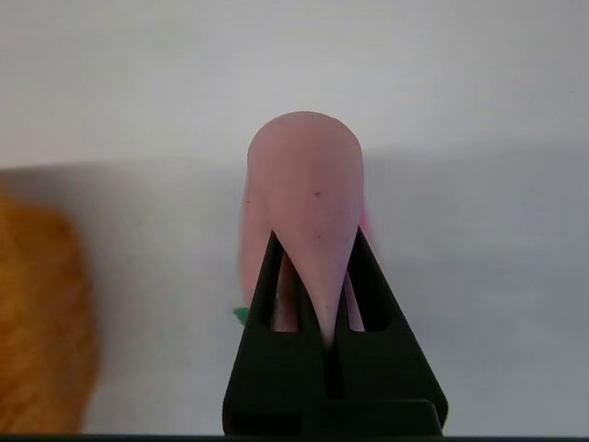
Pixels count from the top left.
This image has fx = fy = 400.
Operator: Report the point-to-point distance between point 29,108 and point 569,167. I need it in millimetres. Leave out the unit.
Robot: 297
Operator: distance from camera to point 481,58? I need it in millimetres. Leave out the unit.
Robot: 218
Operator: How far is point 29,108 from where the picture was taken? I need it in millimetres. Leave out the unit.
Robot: 200
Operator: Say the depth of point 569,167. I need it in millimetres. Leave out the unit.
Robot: 225
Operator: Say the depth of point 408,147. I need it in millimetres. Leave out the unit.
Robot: 217
